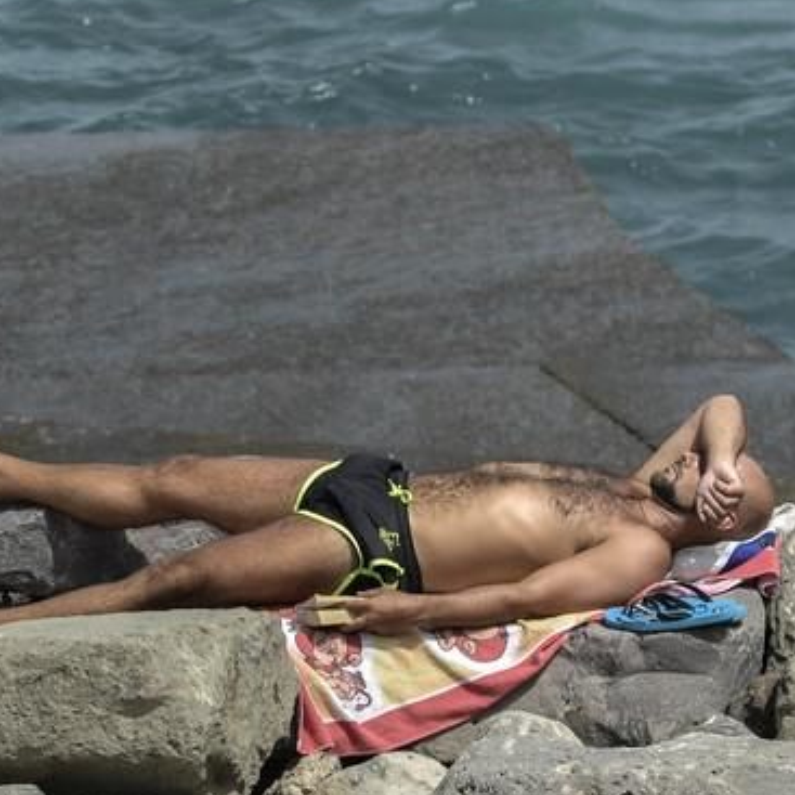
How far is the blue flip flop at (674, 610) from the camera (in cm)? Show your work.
Endpoints: (601, 621), (745, 607)
Real span ≈ 36.9 cm
Apparent span = √((745 - 601)² + (621 - 607)²) = 145 px
Focal length ≈ 4240 px
Depth = focal length × real span / apparent span = 4240 × 36.9 / 145 = 1079.0 cm
